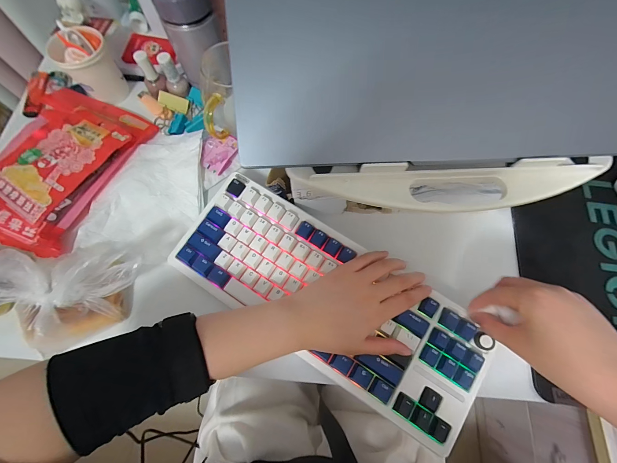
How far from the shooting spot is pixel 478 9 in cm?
23.5

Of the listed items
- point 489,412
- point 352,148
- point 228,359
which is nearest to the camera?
point 228,359

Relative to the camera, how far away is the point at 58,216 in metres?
0.336

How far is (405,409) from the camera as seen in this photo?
277mm

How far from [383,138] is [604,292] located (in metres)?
0.343

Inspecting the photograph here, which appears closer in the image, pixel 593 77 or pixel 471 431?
pixel 593 77

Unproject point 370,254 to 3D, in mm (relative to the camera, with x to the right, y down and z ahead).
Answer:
(69, 25, 307)

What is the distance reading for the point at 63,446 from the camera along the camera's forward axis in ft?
0.557

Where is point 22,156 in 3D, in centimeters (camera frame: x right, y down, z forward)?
(-36.2, -9.4, 34.5)

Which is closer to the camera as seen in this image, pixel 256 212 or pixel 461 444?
pixel 256 212

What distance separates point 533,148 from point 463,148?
0.060 m

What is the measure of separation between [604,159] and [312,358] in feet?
1.051

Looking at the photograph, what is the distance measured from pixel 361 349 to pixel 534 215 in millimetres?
307

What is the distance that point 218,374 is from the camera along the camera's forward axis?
8.67 inches

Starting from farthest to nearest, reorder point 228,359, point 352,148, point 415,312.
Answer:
point 415,312, point 352,148, point 228,359

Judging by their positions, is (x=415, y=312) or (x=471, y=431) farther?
(x=471, y=431)

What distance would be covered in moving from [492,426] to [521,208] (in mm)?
838

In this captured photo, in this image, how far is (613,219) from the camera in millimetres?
372

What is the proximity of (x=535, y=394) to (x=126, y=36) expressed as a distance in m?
0.741

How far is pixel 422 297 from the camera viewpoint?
0.287 m

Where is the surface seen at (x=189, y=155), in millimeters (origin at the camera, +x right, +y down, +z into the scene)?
(-162, -104, 373)

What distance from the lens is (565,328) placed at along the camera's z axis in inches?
8.16

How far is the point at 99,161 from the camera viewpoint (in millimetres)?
359
